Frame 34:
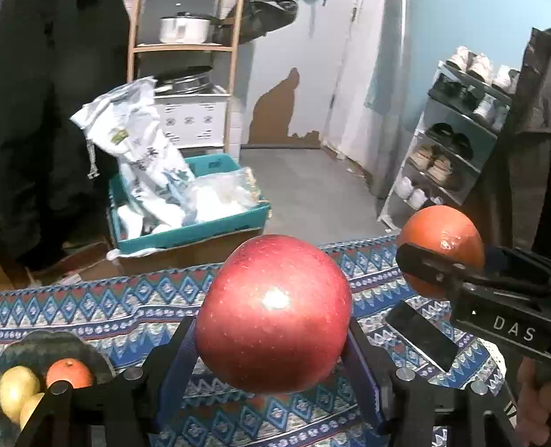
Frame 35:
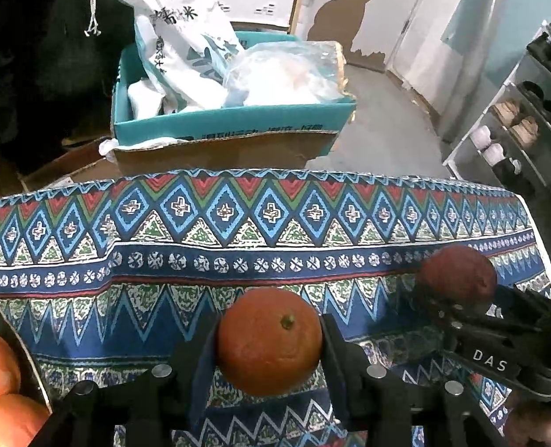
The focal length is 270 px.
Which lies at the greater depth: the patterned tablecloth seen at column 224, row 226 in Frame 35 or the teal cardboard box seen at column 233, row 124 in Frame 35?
The farther one is the teal cardboard box.

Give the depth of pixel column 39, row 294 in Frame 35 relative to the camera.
5.7 in from the camera.

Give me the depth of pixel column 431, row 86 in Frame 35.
It's about 49.8 in away.

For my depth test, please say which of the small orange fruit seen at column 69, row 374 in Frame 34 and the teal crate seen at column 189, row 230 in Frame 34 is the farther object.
The teal crate is deeper.

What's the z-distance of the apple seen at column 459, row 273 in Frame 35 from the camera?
Its depth is about 6.3 in.

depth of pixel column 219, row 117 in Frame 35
The depth is 12.4 in.

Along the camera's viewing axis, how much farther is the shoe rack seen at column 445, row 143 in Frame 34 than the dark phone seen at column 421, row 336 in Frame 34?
I'd say 21.6 in.

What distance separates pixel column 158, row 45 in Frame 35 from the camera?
Somewhere near 11.5 in.

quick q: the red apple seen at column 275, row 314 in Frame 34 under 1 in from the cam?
Nope

